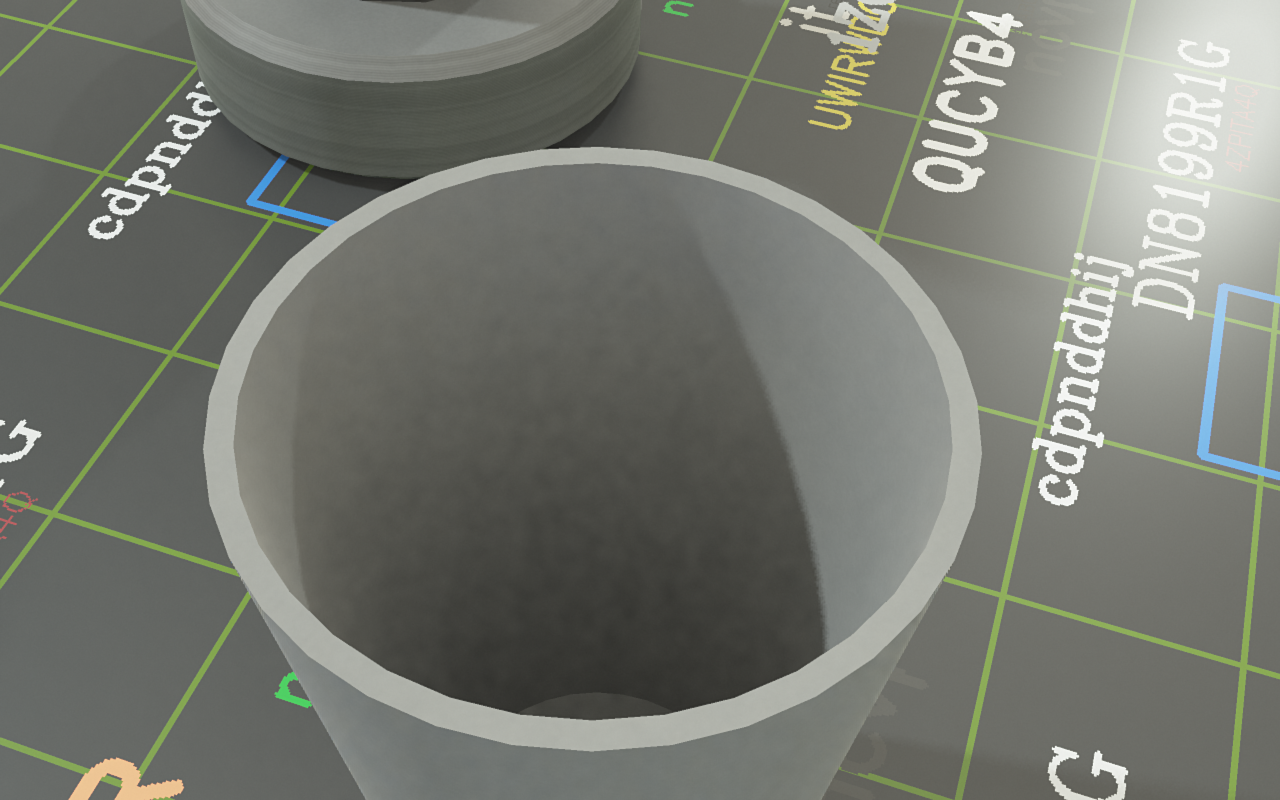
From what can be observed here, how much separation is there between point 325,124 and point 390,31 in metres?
0.026

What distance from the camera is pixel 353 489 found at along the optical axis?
189 millimetres

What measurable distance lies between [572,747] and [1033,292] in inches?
8.80

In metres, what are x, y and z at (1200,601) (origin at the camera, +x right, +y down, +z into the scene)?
(0.104, 0.038, 0.275)

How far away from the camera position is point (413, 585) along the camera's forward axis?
8.35 inches

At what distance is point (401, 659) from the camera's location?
21.5 cm

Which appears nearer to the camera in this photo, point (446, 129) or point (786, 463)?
point (786, 463)

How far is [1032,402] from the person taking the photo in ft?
1.003

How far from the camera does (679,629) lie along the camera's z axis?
23.8 centimetres

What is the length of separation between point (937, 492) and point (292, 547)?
7.3 centimetres

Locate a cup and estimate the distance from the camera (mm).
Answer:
[592,479], 219 mm

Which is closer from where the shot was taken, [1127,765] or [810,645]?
[810,645]

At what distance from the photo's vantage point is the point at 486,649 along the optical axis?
23.7cm

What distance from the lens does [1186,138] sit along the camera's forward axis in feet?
1.186

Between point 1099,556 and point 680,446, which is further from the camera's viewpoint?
point 1099,556

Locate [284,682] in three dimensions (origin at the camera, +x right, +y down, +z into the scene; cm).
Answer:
(-6.3, 5.0, 26.0)

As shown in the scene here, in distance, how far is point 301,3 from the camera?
33.0cm
